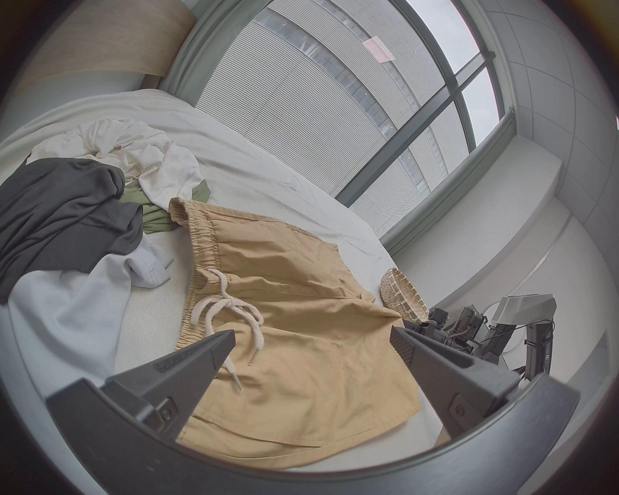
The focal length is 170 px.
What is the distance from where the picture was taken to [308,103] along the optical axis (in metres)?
0.89

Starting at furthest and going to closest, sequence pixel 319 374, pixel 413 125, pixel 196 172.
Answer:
pixel 413 125 → pixel 196 172 → pixel 319 374

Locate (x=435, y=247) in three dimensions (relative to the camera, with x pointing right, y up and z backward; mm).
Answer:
(1455, 7, -1644)

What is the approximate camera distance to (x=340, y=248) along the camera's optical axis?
585 mm

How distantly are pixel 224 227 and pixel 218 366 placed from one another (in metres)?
0.17

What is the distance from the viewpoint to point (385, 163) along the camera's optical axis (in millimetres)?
1207

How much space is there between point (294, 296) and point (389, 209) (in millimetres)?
1645

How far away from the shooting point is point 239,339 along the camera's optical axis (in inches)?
6.39

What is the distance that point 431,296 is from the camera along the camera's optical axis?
1.54 m

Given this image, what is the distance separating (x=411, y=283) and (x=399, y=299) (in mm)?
1602

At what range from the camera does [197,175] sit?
279 millimetres

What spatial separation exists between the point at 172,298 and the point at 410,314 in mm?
550

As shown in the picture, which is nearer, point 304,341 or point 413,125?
point 304,341

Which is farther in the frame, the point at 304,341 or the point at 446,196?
the point at 446,196

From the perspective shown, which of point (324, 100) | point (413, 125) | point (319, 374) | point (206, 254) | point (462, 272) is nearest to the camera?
point (206, 254)

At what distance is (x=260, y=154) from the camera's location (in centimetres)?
78.7

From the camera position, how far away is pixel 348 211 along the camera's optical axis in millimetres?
1336

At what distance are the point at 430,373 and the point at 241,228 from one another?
23.2 centimetres

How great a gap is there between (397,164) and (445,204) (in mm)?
841

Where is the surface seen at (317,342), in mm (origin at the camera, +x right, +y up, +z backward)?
(14, -147, -239)

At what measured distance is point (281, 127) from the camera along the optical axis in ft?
3.14

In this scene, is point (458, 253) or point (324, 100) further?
point (458, 253)

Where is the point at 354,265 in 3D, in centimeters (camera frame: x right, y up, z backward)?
(15.9, -6.1, -57.0)
